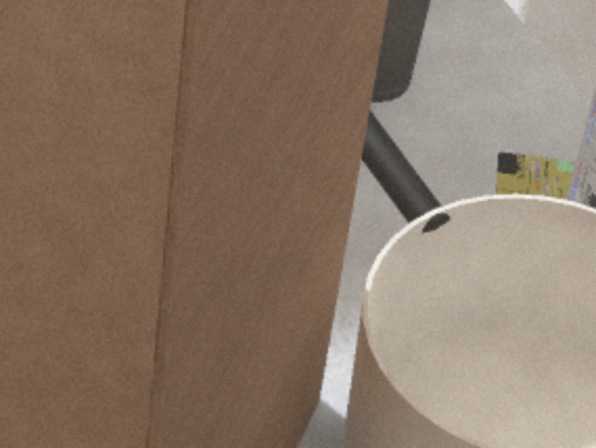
Question: Check whether the surface at [180, 294] lies at a greater depth than the surface at [525, 53]. (yes/no)
Answer: no

Question: So how far is the surface at [295, 442] from the pot located at [517, 367], in meters? Answer in a sentence.
Answer: The distance from the surface at [295, 442] to the pot located at [517, 367] is 0.16 meters.

Question: Give the depth of the surface at [295, 442] relative to the camera. Answer in meters. Answer in a sentence.
Answer: The range from the camera to the surface at [295, 442] is 1.42 meters.

Question: Please report the distance between the lens and the surface at [84, 32]. Answer in meters. Answer in a sentence.
Answer: The surface at [84, 32] has a depth from the camera of 0.87 meters.

